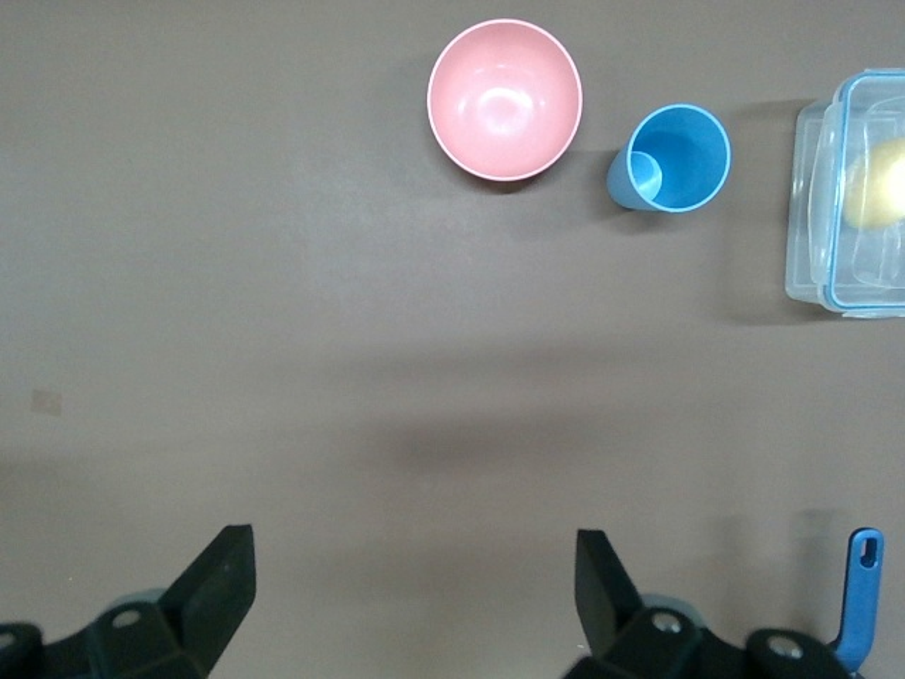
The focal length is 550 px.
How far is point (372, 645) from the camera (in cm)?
59.5
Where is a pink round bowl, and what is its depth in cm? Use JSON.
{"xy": [504, 91], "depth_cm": 50.7}
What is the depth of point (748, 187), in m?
0.539
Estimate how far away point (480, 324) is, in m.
0.552
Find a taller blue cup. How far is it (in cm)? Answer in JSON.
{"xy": [670, 169], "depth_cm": 51.2}
